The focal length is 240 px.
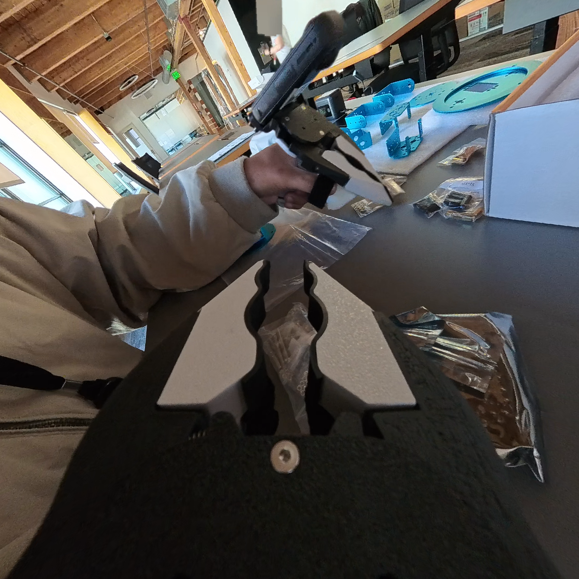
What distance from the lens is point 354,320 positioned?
90 mm

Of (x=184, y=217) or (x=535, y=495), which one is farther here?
(x=184, y=217)

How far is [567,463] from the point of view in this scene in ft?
0.360

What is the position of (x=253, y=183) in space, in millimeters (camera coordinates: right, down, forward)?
(-47, -138, 317)

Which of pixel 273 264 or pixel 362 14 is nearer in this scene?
pixel 273 264

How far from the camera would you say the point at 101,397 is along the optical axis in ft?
0.811

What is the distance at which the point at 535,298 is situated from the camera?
0.160 meters

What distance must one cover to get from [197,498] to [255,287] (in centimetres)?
7.6

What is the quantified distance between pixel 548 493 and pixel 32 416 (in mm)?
336

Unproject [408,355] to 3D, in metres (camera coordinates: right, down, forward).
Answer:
(0.037, 0.021, 0.076)

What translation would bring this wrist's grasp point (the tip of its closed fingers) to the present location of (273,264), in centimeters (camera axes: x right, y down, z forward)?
(-2.2, -1.9, 18.5)

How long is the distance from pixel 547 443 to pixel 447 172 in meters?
0.284

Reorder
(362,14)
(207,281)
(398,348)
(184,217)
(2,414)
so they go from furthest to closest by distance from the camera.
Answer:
1. (362,14)
2. (207,281)
3. (184,217)
4. (2,414)
5. (398,348)

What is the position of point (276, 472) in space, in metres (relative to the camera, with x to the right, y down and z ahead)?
(-0.002, 0.036, 0.048)

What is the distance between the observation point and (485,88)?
34.2 cm

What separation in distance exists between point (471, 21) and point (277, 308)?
5.048 metres

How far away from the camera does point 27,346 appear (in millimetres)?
225

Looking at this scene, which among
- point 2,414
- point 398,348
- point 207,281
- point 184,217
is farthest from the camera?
point 207,281

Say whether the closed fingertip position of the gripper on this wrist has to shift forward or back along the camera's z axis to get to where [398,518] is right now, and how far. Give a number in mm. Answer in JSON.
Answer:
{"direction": "back", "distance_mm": 111}

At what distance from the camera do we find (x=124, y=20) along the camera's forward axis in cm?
460.5

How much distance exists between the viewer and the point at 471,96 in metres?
0.345

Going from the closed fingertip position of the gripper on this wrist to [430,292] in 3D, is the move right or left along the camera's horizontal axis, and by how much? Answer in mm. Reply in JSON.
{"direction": "right", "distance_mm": 116}

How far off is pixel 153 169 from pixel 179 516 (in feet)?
11.897

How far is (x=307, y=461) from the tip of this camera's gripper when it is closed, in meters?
0.115

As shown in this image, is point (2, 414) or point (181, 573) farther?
point (2, 414)

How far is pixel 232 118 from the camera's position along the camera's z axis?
4334 millimetres

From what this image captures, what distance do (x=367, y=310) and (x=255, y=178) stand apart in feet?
0.904
